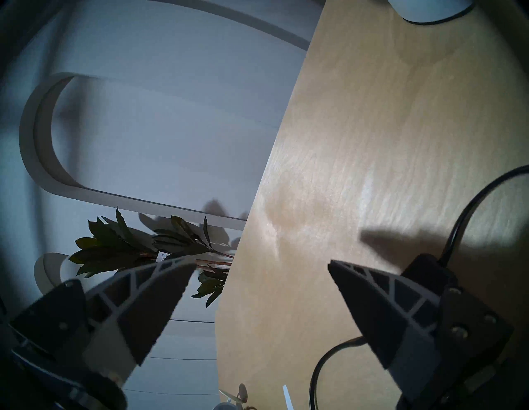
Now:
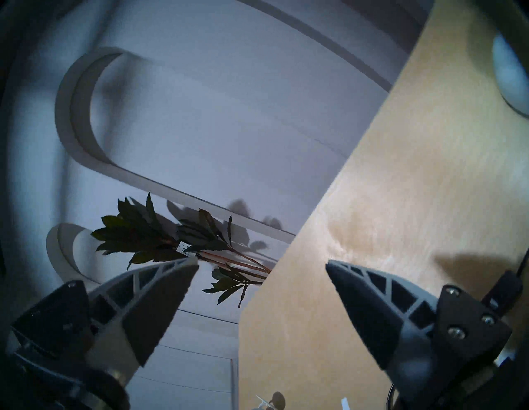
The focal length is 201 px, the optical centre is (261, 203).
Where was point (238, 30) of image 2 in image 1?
[179, 32]
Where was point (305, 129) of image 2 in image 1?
[263, 119]
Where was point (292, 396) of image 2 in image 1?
[252, 386]
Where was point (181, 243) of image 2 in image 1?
[160, 253]
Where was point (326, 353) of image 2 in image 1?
[270, 338]
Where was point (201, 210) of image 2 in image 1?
[173, 217]
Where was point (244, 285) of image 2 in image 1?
hidden
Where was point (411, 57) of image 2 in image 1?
[320, 19]
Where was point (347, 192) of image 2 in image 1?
[276, 170]
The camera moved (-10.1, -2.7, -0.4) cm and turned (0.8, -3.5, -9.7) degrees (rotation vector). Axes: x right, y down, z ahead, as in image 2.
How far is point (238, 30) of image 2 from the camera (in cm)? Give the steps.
Match in image 1: (179, 32)
Lens distortion: too large to triangulate
Depth ≈ 101.0 cm
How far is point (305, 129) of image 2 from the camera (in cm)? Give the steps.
Match in image 1: (263, 119)
Lens distortion: small
Corrected for the turn = (263, 119) rotated by (-0.8, 3.5, 9.7) degrees = (289, 124)
Parallax in x = 289 - 305 = -16 px
Pixels from centre = 289 - 261 = 28 px
Depth = (focal length * move right - pixels from centre * move ahead) / parallax = (201 * (-10.1) - 28 * (-0.4)) / (-16) = (-2030.1 - (-11.2)) / (-16) = -2018.9 / (-16) = 126.2 cm
